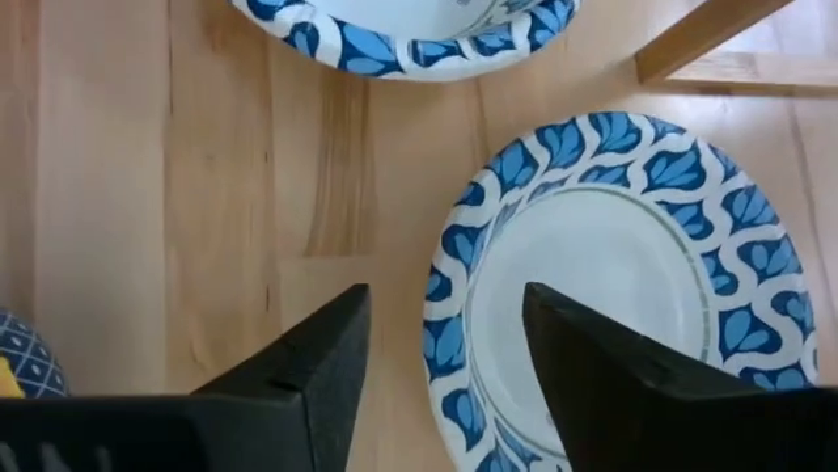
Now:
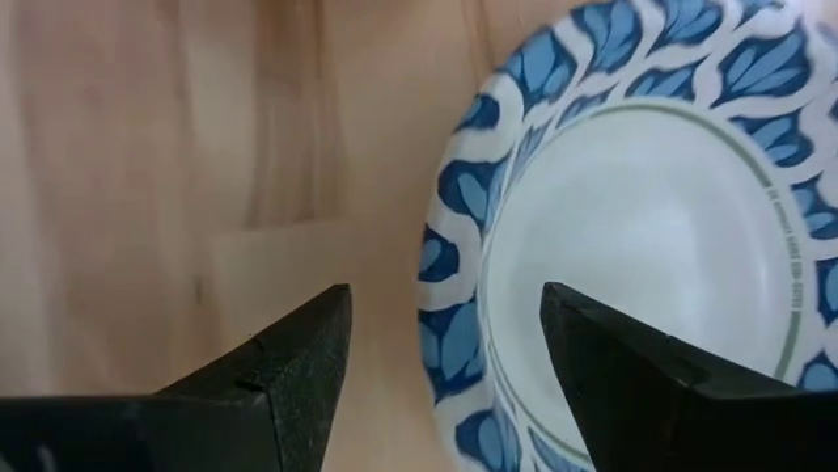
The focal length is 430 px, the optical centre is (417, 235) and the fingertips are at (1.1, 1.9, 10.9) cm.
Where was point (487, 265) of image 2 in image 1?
[472, 294]
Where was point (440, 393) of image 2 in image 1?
[433, 375]
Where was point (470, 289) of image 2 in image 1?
[458, 308]
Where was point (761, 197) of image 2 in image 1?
[681, 260]
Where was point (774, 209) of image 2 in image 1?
[690, 270]
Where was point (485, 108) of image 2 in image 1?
[475, 191]
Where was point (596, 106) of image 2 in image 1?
[557, 188]
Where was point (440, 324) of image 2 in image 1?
[436, 330]
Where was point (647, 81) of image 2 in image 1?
[594, 173]
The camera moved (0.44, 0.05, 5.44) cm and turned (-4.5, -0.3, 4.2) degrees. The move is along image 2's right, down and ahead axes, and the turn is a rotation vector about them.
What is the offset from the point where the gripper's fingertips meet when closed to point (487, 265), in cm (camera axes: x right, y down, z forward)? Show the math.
In image 1: (472, 294)
Lens distortion: small
Without the rotation = (472, 294) rotated by (4.5, 0.3, -4.2) degrees = (477, 256)
Parallax in x = 477 - 487 = -10 px
Pixels from centre = 477 - 417 = 60 px
Depth = (focal length · move right - pixels from centre · move ahead) / parallax = (430 · 0.44 - 60 · 5.44) / (-10) = (189.2 - 326.4) / (-10) = -137.2 / (-10) = 13.7 cm
Right of the camera = (x - centre x) · depth / focal length = (487 - 417) · 13.7 / 430 = 2.2 cm
Down from the camera = (y - centre y) · depth / focal length = (265 - 235) · 13.7 / 430 = 1.0 cm
Offset = (right, down, depth) - fingertips = (2.2, 1.0, 13.7) - (1.1, 1.9, 10.9) = (1.1, -0.9, 2.8) cm
Is that point where the fingertips would close? no
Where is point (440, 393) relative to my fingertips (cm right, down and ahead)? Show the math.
In image 1: (433, 375)
Lens distortion: small
Without the rotation = (433, 375) rotated by (4.5, 0.3, -4.2) degrees = (444, 337)
Parallax in y = 337 - 393 = -56 px
Pixels from centre = 337 - 235 = 102 px
Depth = (focal length · move down - pixels from centre · move ahead) / parallax = (430 · 0.05 - 102 · 5.44) / (-56) = (21.5 - 554.88) / (-56) = -533.38 / (-56) = 9.5 cm
Right of the camera = (x - centre x) · depth / focal length = (440 - 417) · 9.5 / 430 = 0.5 cm
Down from the camera = (y - centre y) · depth / focal length = (393 - 235) · 9.5 / 430 = 3.5 cm
Offset = (right, down, depth) - fingertips = (0.5, 3.5, 9.5) - (1.1, 1.9, 10.9) = (-0.6, 1.6, -1.4) cm
Is that point where the fingertips would close? maybe
